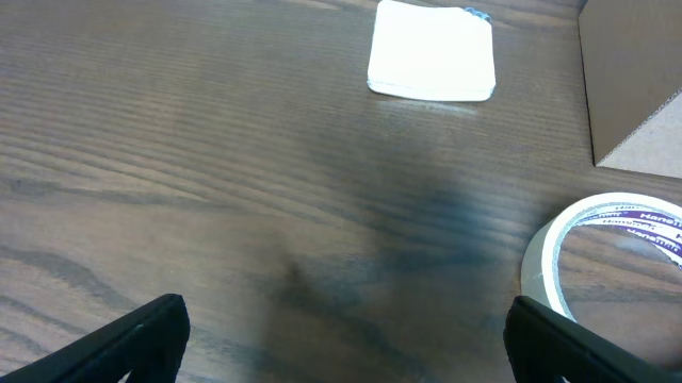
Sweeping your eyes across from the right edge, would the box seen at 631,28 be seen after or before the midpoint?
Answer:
before
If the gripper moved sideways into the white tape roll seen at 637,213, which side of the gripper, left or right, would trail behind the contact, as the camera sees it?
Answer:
left
